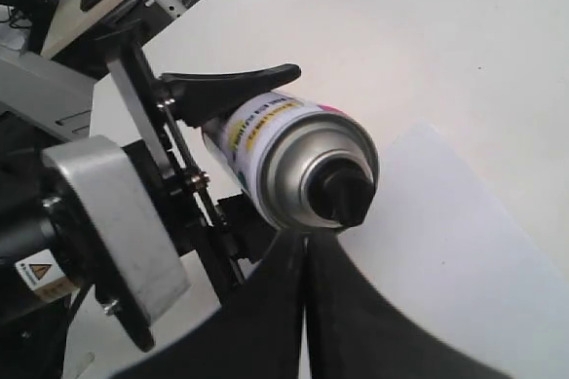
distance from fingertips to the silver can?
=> 9.6 cm
